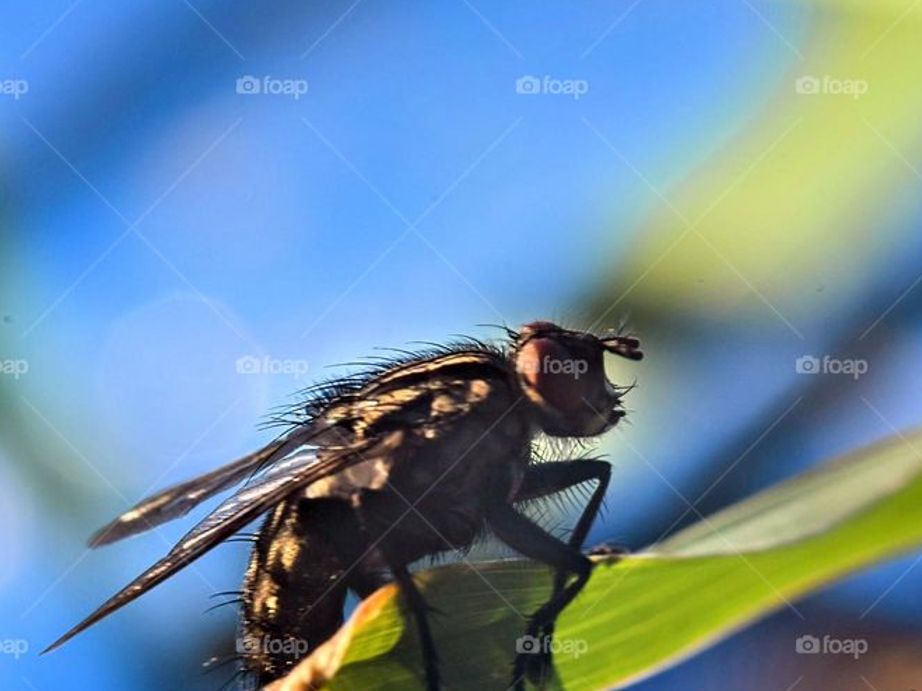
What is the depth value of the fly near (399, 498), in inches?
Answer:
The fly near (399, 498) sits about 1.0 in away.
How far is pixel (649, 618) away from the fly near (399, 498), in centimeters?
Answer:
Close to 0.7 cm.
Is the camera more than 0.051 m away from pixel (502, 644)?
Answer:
No
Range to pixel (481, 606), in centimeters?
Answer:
Its depth is about 2.3 cm.
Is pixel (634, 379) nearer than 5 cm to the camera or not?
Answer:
Yes
